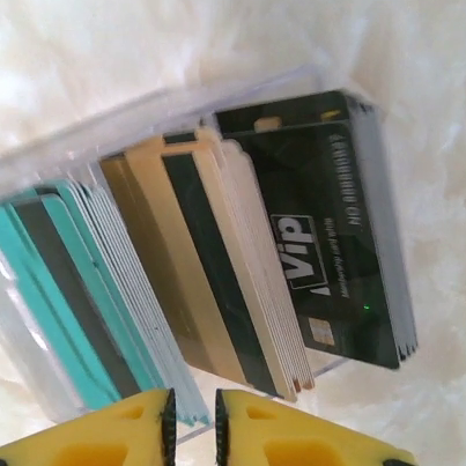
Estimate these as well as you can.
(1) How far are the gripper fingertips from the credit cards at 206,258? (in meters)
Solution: About 0.051 meters from the credit cards at 206,258.
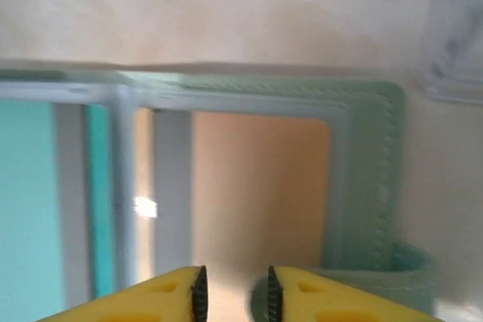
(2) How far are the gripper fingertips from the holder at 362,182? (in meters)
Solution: About 0.040 meters from the holder at 362,182.
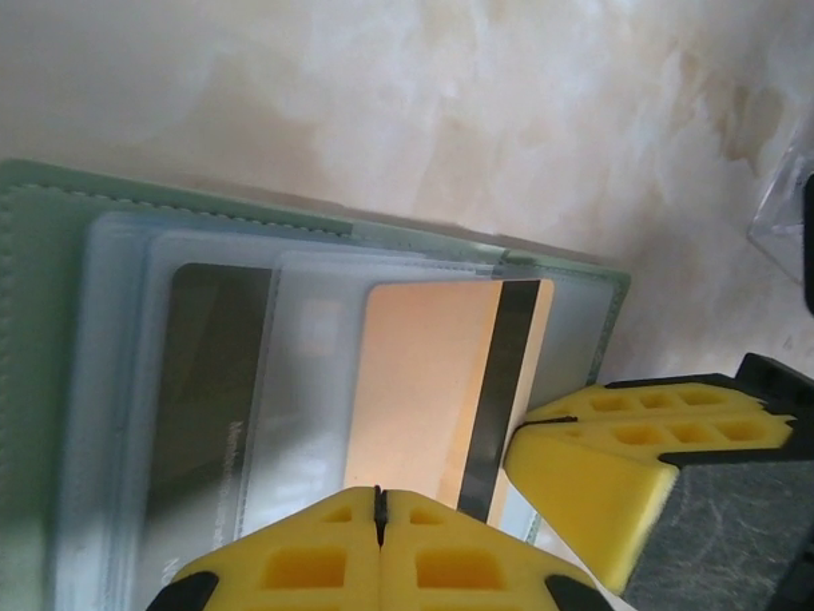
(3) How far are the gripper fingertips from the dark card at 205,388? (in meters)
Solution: About 0.039 meters from the dark card at 205,388.
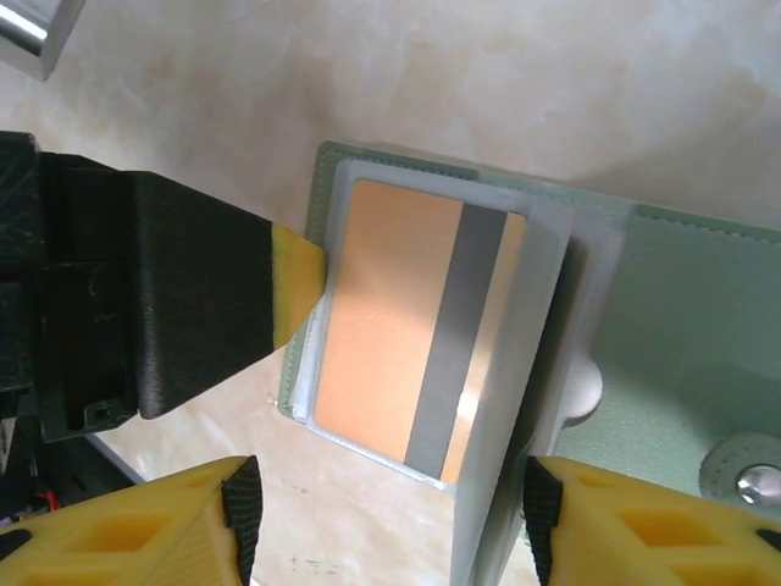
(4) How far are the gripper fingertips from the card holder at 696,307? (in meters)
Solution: About 0.087 meters from the card holder at 696,307.
